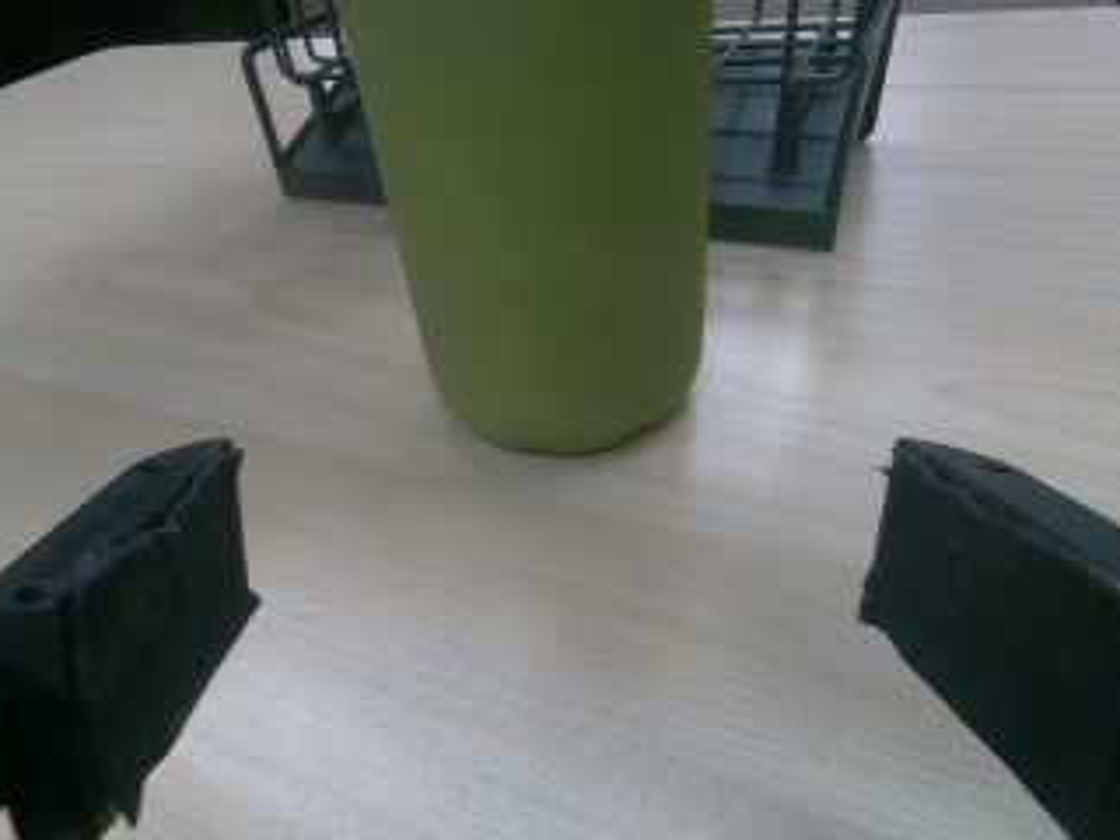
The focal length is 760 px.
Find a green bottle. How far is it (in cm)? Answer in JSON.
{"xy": [540, 211], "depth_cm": 14.6}
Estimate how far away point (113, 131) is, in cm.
46.0
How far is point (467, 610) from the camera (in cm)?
15.6
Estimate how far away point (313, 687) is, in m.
0.15
